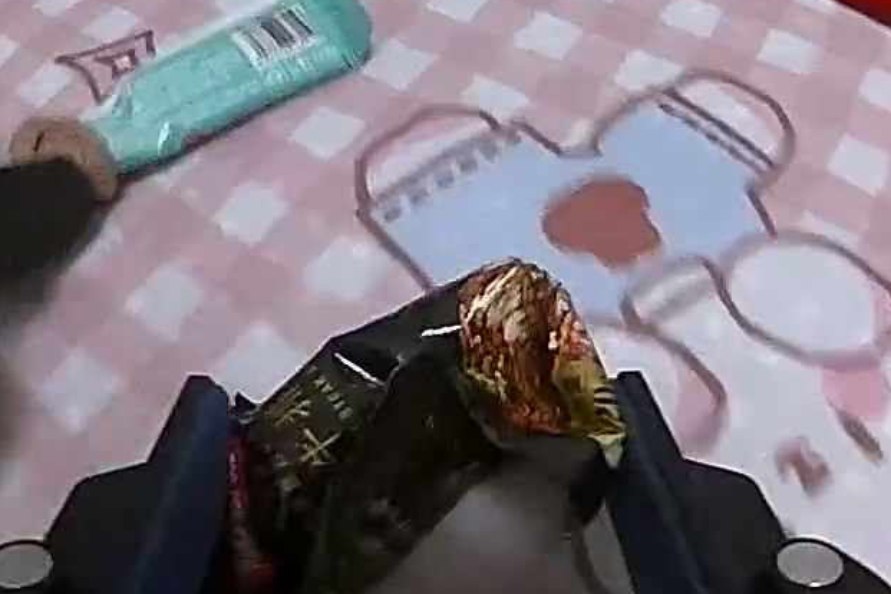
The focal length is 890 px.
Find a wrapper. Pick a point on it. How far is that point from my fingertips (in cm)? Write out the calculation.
Where the fingertips would meet: pixel (422, 420), depth ≈ 12.9 cm
Wrapper: pixel (240, 75), depth ≈ 18.6 cm
Ahead = object depth - fingertip depth = 18.6 - 12.9 = 5.7 cm
Right of the fingertips ≈ -3.8 cm
Down from the fingertips ≈ -5.8 cm
Distance = √(ahead² + right² + down²) = √(5.7² + (-3.8)² + (-5.8)²) = 9.0 cm
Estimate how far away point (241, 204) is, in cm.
17.2
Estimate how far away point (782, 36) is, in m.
0.188
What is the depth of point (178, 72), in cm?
18.7
